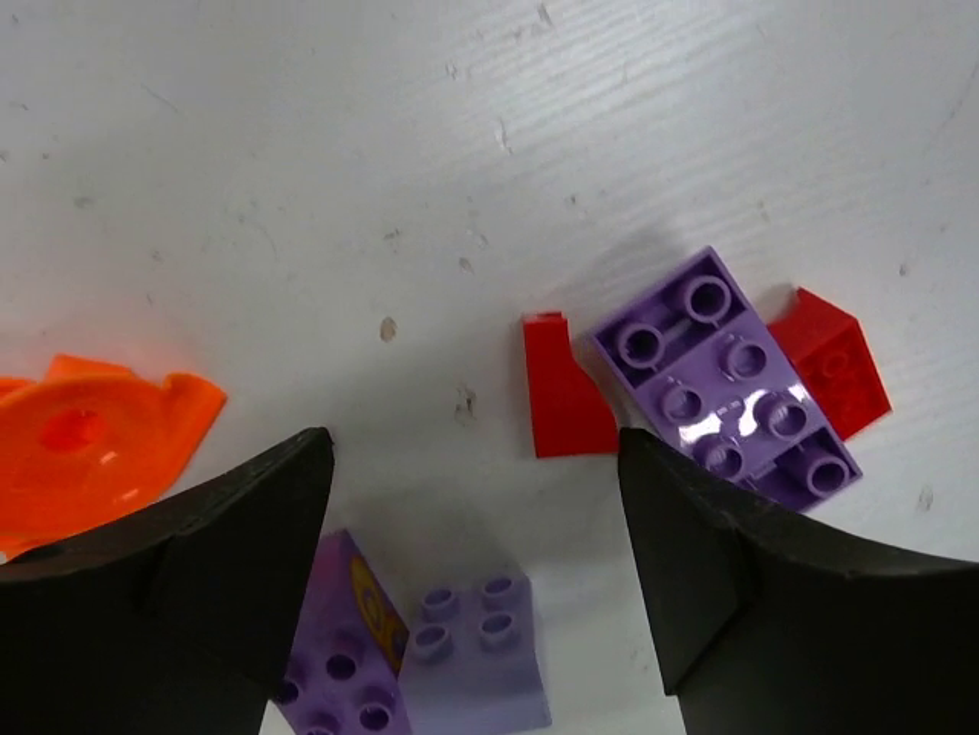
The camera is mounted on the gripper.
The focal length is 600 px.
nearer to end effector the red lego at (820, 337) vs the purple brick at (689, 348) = the purple brick
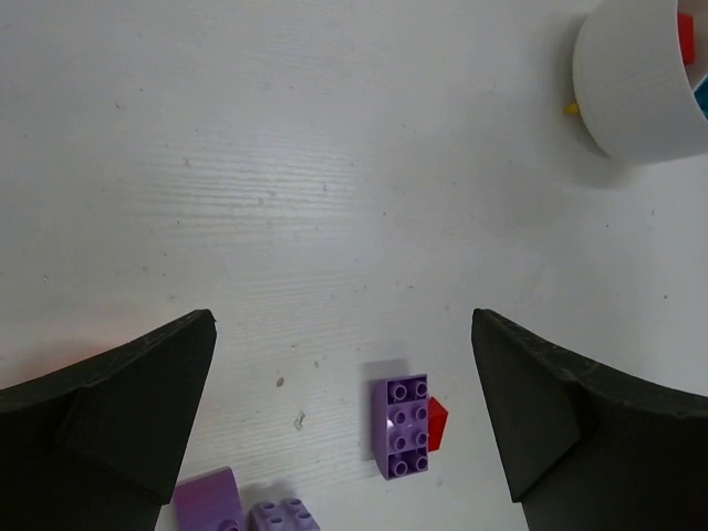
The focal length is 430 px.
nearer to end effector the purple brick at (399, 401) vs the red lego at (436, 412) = the purple brick
